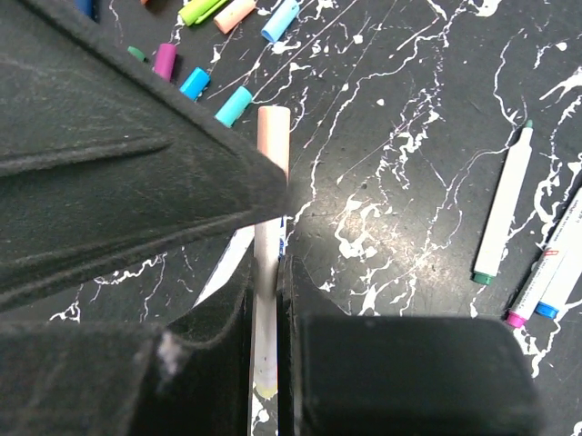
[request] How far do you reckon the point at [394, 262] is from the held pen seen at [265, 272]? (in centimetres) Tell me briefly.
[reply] About 12.7 cm apart.
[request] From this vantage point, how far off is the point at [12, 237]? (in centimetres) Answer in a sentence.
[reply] That's 6.8 cm.
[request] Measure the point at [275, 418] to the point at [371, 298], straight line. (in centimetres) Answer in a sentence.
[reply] That's roughly 10.4 cm.
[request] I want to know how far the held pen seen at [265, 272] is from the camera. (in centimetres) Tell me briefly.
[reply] Around 14.0 cm.
